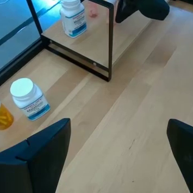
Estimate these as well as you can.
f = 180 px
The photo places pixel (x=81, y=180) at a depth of 296 mm.
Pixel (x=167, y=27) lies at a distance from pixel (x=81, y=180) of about 455 mm.
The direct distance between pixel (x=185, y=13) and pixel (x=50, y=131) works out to 595 mm.
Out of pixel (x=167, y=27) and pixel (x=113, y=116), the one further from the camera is pixel (x=167, y=27).
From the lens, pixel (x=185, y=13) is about 526 mm away.
